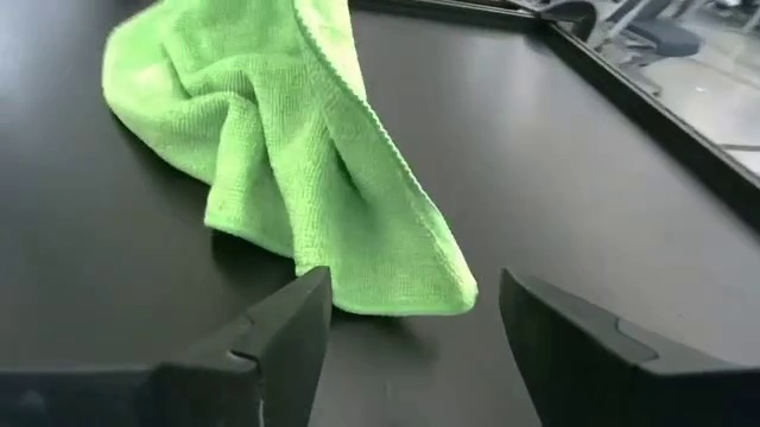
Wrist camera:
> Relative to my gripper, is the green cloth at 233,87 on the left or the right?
left
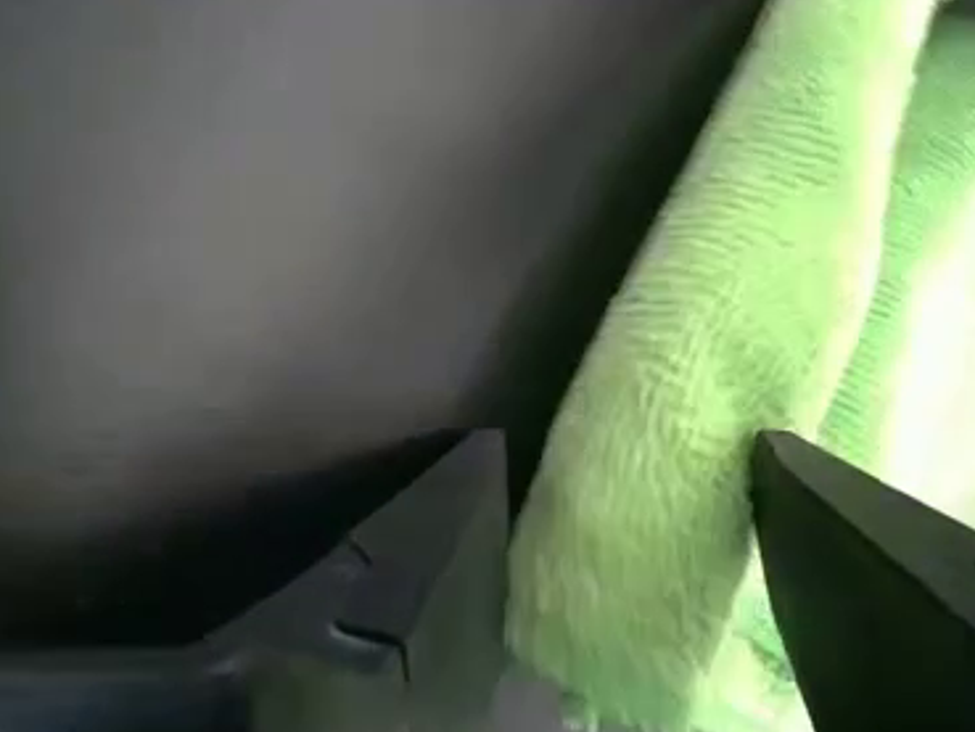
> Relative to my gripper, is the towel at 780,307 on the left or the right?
right
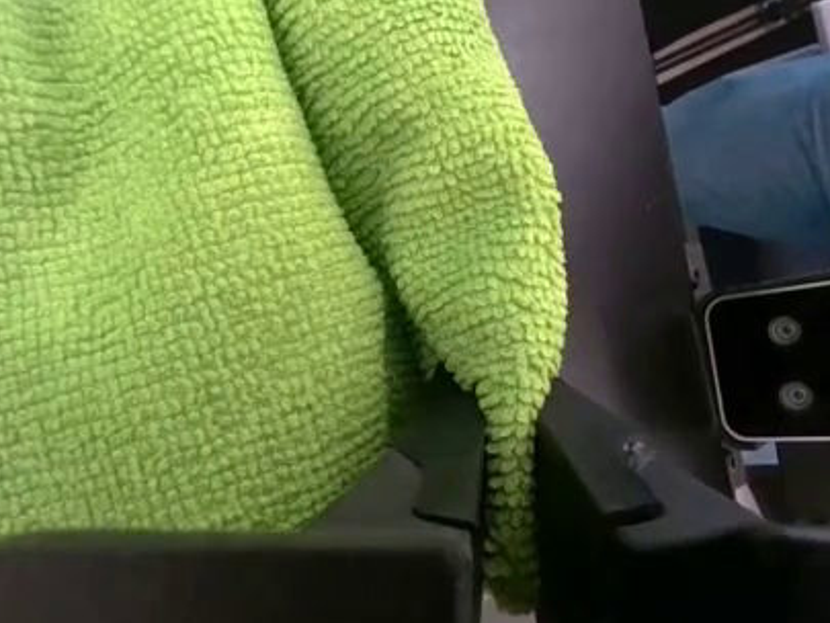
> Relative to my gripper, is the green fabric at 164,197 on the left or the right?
left
